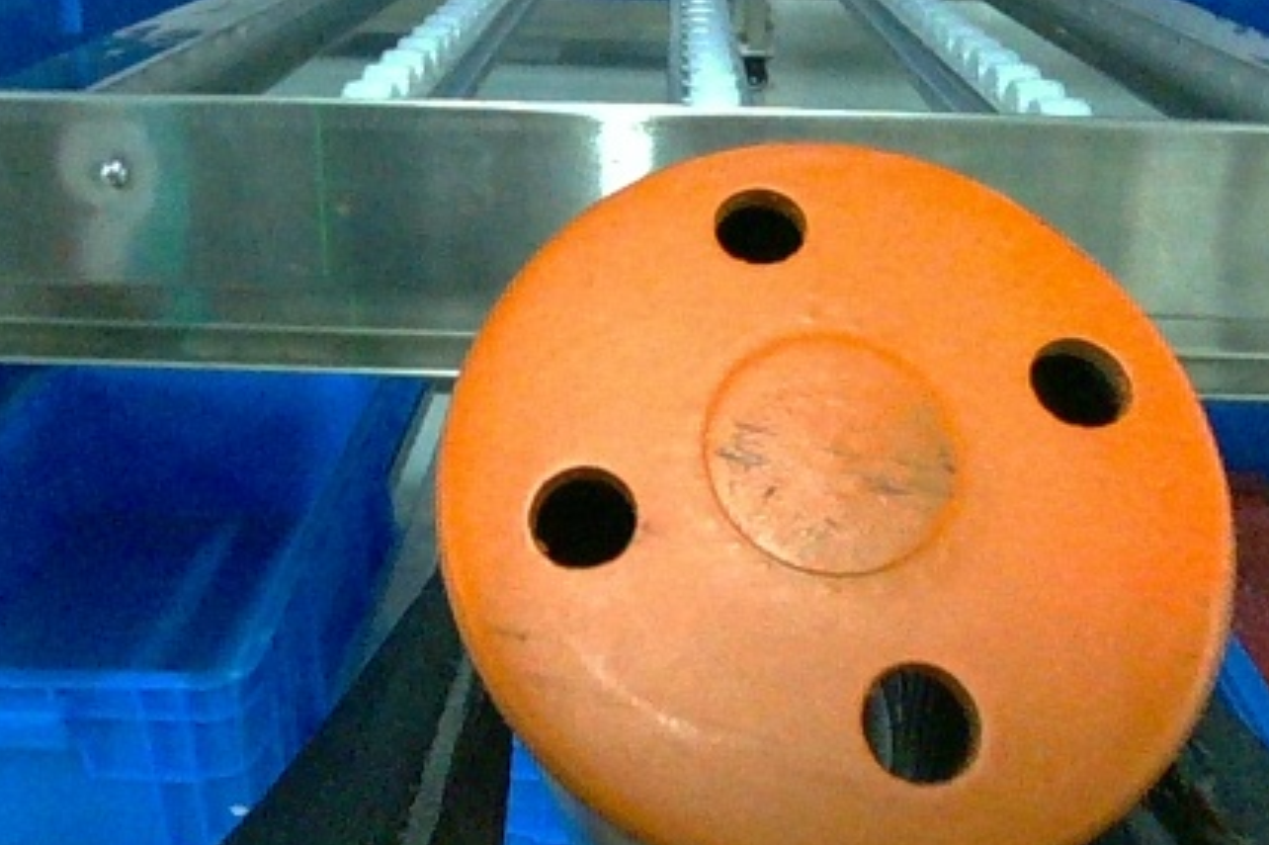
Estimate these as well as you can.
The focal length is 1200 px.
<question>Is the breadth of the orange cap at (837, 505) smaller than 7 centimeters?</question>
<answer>Yep</answer>
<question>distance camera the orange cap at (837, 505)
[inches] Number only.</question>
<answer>2.5</answer>
